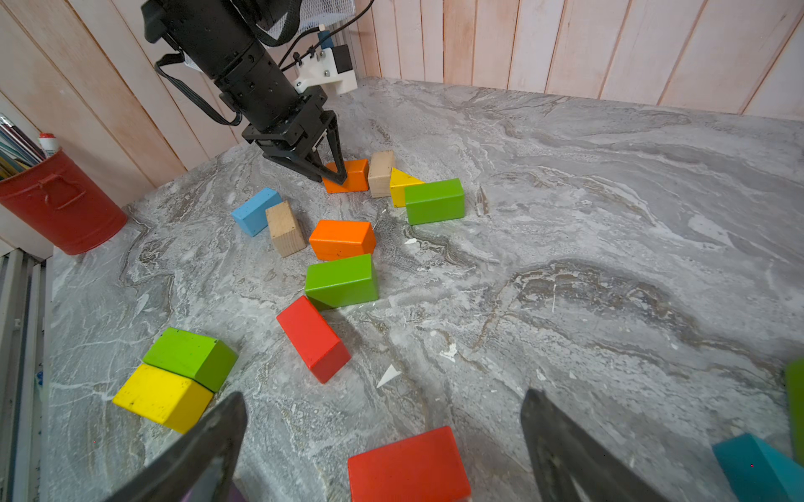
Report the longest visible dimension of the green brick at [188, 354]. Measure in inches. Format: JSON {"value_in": 2.6}
